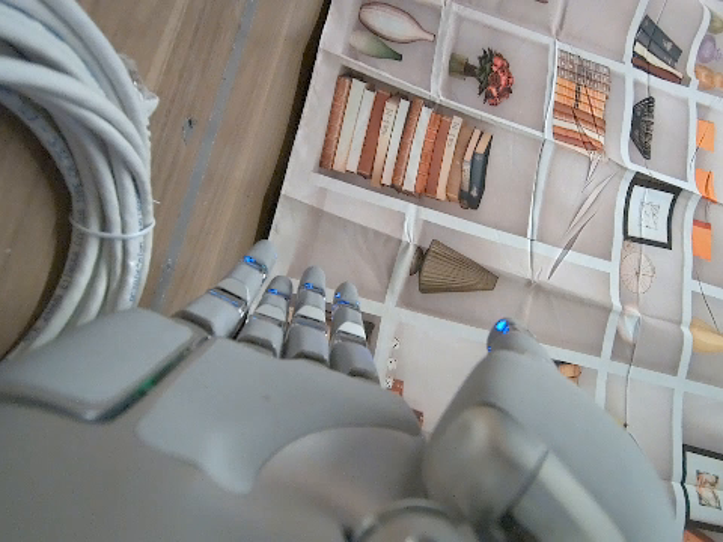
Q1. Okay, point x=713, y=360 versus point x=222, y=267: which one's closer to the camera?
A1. point x=222, y=267

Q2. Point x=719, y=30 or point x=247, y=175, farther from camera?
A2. point x=719, y=30

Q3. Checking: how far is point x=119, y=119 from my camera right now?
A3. 114 mm

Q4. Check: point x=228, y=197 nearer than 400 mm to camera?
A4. yes

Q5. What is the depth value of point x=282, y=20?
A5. 362 mm

